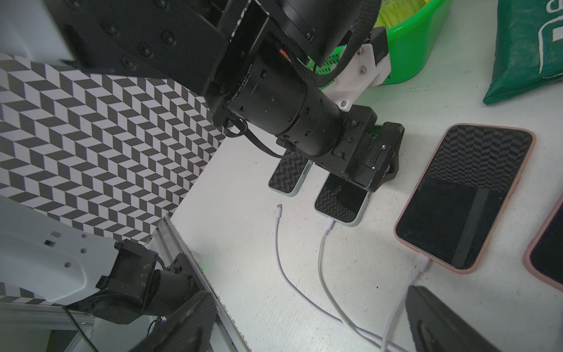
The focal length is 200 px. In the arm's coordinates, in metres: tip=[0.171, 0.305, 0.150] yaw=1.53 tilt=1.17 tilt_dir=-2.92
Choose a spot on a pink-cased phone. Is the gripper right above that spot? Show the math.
Pink-cased phone: at (444, 264)
Going straight down, the gripper lands at: (369, 316)
Gap right in the image ~ 0.078 m
Gap up in the image ~ 0.035 m
Image right, in the arm's axes = (cos(yaw), sin(yaw)) = (cos(1.53), sin(1.53)) = (0.041, 0.999)
Image up, in the arm's axes = (-sin(yaw), cos(yaw)) = (-0.999, 0.041)
Move = gap right * image right + gap up * image up = 0.078 * (0.041, 0.999) + 0.035 * (-0.999, 0.041) = (-0.032, 0.079) m
Target = tip + move = (0.171, 0.305) + (-0.032, 0.079) = (0.139, 0.384) m
Distance to move = sqrt((-0.032)**2 + 0.079**2) = 0.085 m
Lined up (within 0.02 m)? 0.085 >= 0.02, so no
